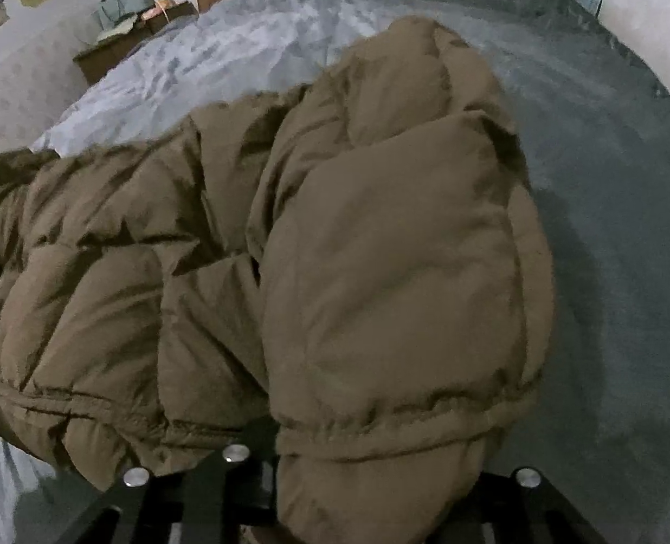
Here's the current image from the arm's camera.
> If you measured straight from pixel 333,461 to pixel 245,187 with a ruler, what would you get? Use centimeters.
13.4 cm
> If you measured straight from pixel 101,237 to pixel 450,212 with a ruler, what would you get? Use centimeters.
17.9 cm
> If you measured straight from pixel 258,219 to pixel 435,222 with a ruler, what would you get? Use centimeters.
8.4 cm
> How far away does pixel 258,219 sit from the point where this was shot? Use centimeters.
13.8 cm
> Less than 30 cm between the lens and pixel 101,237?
yes
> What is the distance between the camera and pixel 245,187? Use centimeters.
15.9 cm
